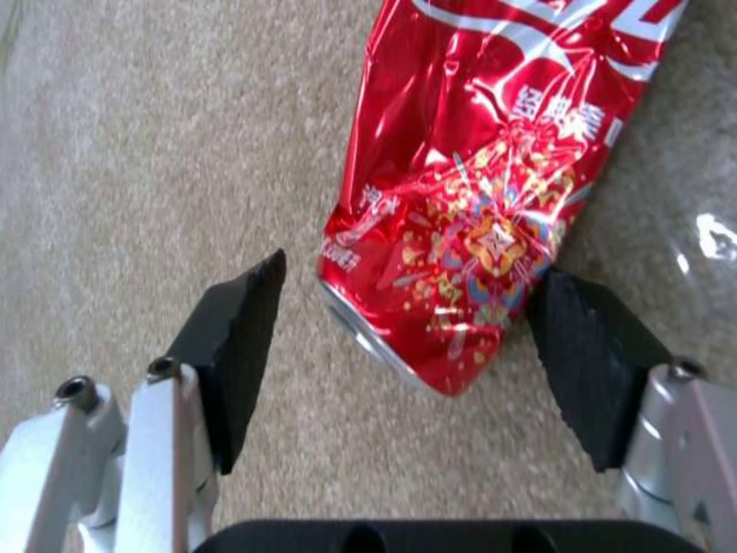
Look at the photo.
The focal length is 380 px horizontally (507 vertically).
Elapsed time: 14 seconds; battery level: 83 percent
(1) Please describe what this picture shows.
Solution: A crushed red can with a colorful floral pattern lies on a speckled, beige-gray surface between the two black-tipped fingers of a gripper.
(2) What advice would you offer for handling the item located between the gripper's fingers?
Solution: Grip it gently but securely, as its thin metal may bend further or have sharp edges.
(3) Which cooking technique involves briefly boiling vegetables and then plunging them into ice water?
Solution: Blanching
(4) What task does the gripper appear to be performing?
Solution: Picking up a crushed can
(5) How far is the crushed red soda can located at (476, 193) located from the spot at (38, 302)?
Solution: approximately 465 millimetres
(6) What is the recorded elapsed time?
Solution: The recorded elapsed time is 14 seconds.
